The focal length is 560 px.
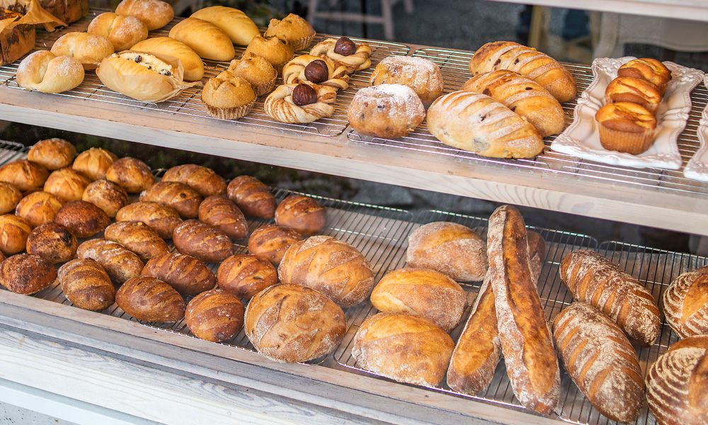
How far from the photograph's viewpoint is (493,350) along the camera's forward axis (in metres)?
1.70

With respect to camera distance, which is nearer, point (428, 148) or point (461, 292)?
point (428, 148)

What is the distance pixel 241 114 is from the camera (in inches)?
70.2

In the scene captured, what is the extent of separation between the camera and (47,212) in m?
2.38

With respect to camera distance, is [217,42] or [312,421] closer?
[312,421]

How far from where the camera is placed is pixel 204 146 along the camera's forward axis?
5.68 feet

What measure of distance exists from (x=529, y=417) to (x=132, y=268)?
4.84 feet

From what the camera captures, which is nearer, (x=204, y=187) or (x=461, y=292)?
(x=461, y=292)

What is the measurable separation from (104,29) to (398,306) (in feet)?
5.04

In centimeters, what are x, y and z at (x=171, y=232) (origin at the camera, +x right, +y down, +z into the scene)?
(-76, 8, 233)

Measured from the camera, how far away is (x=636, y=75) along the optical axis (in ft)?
5.55

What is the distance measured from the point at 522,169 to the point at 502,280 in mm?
403

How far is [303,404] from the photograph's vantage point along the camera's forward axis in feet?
5.79

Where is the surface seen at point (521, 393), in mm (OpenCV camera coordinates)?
(464, 501, 1558)

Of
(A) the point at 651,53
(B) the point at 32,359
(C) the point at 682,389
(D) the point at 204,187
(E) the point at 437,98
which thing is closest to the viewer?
(C) the point at 682,389

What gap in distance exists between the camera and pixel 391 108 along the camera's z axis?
158 centimetres

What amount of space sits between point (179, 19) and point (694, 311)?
2245mm

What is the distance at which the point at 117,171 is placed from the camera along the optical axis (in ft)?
8.39

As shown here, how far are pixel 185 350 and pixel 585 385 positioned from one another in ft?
4.14

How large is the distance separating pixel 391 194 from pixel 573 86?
1538 mm

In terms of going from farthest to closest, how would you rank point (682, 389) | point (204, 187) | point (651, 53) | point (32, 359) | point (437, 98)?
point (651, 53)
point (204, 187)
point (32, 359)
point (437, 98)
point (682, 389)

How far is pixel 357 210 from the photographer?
261 centimetres

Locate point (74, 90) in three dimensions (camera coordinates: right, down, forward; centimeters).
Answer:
(-98, -43, 197)
